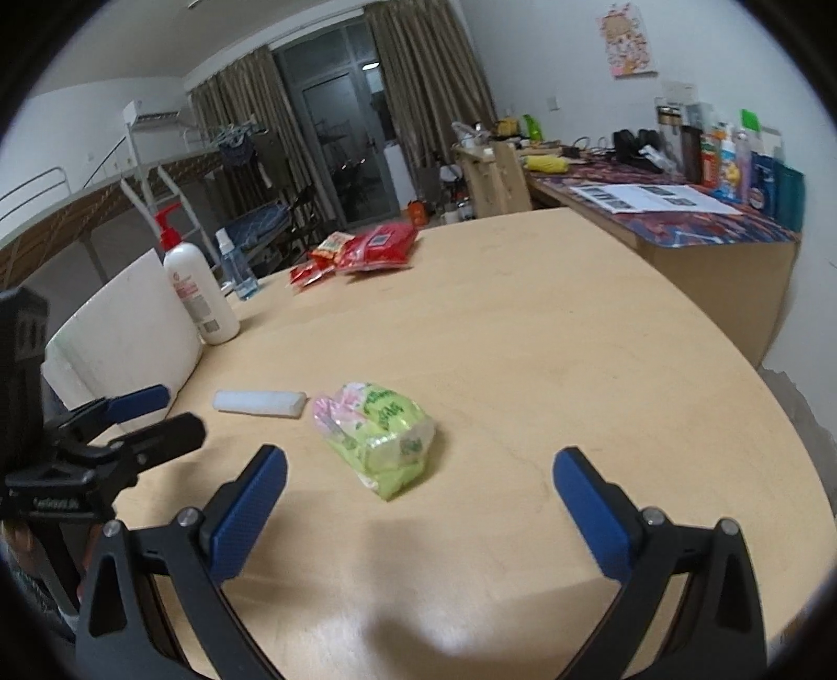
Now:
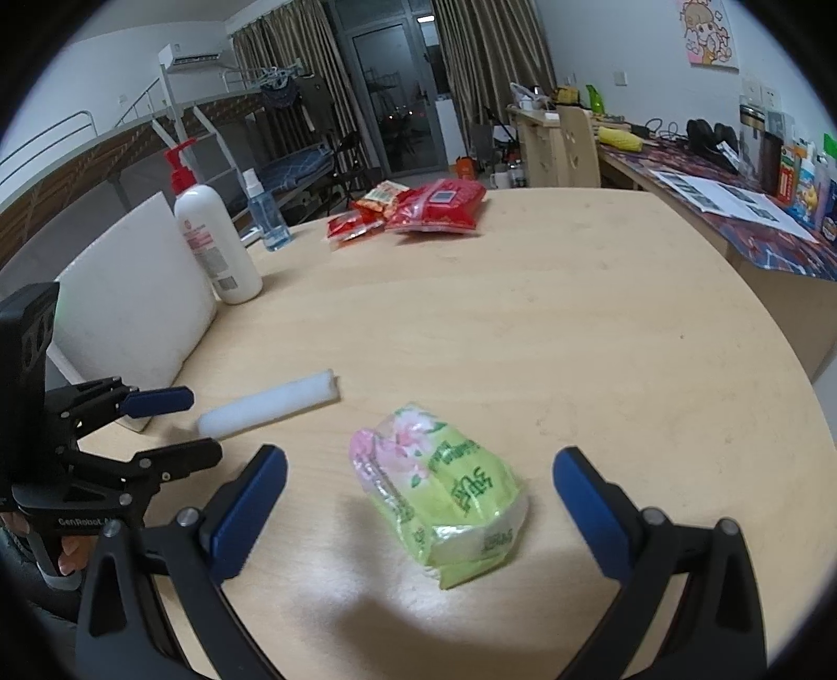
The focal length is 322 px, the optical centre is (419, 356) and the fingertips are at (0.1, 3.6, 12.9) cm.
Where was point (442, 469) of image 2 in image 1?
[371, 408]
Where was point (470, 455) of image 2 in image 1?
[388, 397]
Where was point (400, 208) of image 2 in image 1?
[346, 254]
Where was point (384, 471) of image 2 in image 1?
[337, 422]
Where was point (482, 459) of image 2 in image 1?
[397, 398]
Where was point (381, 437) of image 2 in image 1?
[333, 400]
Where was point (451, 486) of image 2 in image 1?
[377, 417]
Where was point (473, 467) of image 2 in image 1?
[390, 402]
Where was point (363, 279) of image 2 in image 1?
[320, 313]
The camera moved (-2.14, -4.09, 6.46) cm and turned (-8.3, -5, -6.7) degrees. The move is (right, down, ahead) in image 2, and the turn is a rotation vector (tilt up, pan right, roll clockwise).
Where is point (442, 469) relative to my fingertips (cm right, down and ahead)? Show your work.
Same point in image 1: (371, 408)
Lens distortion: small
With the camera's turn undone = (371, 408) rotated by (8.3, 5, 6.7) degrees = (397, 357)
Parallax in y = 357 − 469 = -112 px
Pixels from centre = 357 − 356 = 1 px
Depth = (focal length × move down − pixels from centre × move ahead) ÷ parallax = (322 × (-4.09) − 1 × 6.46) ÷ (-112) = (-1316.98 − 6.46) ÷ (-112) = -1323.44 ÷ (-112) = 11.8 cm
Right of the camera ≈ 0.9 cm
Down from the camera ≈ 4.4 cm
Offset = (right, down, depth) − fingertips = (0.9, 4.4, 11.8) − (0.1, 3.6, 12.9) = (0.8, 0.8, -1.1) cm
Is that point where the fingertips would close? yes
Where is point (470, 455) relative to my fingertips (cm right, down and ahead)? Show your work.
Same point in image 1: (388, 397)
Lens distortion: small
With the camera's turn undone = (388, 397) rotated by (8.3, 5, 6.7) degrees = (415, 348)
Parallax in y = 348 − 455 = -107 px
Pixels from centre = 348 − 356 = -8 px
Depth = (focal length × move down − pixels from centre × move ahead) ÷ parallax = (322 × (-4.09) − (-8) × 6.46) ÷ (-107) = (-1316.98 − (-51.68)) ÷ (-107) = -1265.3 ÷ (-107) = 11.8 cm
Right of the camera ≈ 2.0 cm
Down from the camera ≈ 3.9 cm
Offset = (right, down, depth) − fingertips = (2.0, 3.9, 11.8) − (0.1, 3.6, 12.9) = (1.9, 0.3, -1.1) cm
Is that point where the fingertips would close? yes
